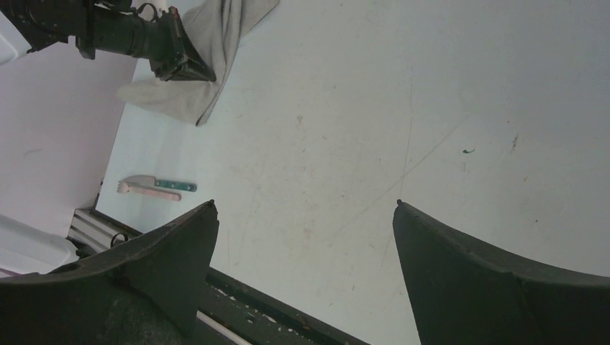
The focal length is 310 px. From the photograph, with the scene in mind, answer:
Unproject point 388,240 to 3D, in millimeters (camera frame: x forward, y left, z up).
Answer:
(382, -99, -84)

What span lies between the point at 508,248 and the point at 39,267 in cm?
60.2

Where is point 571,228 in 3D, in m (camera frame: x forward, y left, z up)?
(0.298, -0.256, -0.054)

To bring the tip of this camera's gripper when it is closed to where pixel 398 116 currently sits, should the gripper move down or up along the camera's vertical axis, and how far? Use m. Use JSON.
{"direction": "up", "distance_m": 0.089}

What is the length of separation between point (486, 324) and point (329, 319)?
36.4 cm

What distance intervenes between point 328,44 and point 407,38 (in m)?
0.121

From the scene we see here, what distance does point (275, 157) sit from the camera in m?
0.487

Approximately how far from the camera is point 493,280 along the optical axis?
0.069 meters

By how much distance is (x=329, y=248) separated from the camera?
418mm

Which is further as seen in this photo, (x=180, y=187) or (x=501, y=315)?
(x=180, y=187)

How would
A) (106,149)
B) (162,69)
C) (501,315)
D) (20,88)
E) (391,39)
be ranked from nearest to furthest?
1. (501,315)
2. (391,39)
3. (162,69)
4. (20,88)
5. (106,149)

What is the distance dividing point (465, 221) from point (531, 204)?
0.066 m

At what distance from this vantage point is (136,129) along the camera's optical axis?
69.3 cm

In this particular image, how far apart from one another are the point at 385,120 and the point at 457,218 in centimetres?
15.1

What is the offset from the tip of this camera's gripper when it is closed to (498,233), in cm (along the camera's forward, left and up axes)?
(17.7, -20.4, -4.7)

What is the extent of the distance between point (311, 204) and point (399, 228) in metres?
0.306

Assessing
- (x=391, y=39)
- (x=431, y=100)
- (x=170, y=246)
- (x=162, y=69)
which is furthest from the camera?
(x=162, y=69)

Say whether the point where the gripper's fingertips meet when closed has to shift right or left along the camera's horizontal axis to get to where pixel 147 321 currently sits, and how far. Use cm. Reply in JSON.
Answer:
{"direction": "left", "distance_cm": 4.2}

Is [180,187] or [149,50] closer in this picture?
[149,50]

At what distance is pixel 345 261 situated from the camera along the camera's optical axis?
404 millimetres

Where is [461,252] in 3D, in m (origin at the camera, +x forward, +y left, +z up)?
(0.087, -0.043, -0.022)

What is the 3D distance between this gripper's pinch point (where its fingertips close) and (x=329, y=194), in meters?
0.284

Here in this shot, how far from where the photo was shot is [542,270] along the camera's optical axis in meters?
0.073

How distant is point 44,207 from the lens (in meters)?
0.705

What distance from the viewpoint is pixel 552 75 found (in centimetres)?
32.7

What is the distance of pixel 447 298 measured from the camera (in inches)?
3.63

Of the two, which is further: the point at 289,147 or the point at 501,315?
the point at 289,147
